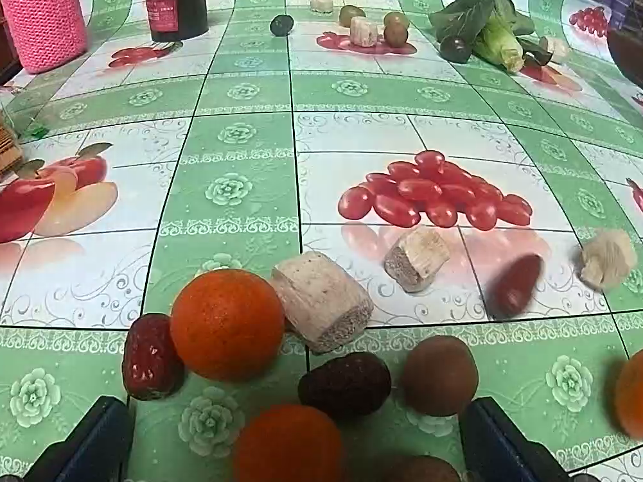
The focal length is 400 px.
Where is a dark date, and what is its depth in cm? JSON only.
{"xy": [345, 385], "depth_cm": 10.4}
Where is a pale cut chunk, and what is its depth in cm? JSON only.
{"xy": [322, 300], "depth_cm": 11.1}
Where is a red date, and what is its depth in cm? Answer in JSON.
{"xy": [151, 357], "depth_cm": 10.7}
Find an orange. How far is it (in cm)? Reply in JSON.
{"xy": [228, 324], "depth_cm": 10.0}
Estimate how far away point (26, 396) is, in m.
0.11
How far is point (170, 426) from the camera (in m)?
0.11
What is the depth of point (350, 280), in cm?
11.5
